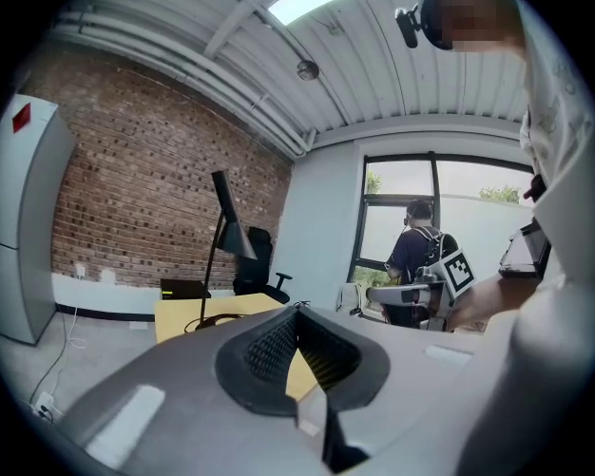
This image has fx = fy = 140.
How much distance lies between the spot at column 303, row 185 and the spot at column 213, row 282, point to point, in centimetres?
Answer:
Approx. 189.2 centimetres
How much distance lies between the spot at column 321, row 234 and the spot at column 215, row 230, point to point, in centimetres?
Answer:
Approx. 131.7 centimetres
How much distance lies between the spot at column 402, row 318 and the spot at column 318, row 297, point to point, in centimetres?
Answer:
Approx. 161.8 centimetres
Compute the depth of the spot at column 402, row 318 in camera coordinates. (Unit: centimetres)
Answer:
Approx. 21.6 centimetres
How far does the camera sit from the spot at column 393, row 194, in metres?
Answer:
Approx. 1.589 metres
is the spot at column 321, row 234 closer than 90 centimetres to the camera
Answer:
Nope
